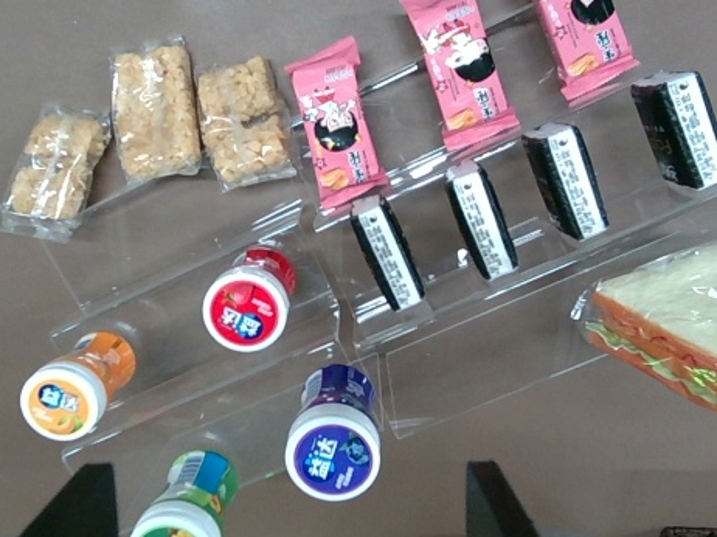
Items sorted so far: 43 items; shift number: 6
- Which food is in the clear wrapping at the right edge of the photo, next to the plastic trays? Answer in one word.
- Sandwich
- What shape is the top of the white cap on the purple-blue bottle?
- The top of the cap is round.
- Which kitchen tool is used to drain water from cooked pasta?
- A colander
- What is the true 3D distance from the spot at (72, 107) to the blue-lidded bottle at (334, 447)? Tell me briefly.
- Around 391 millimetres, point to point.
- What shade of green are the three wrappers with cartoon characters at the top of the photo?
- They are pink, not green.
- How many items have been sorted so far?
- So far, 43 items have been sorted.
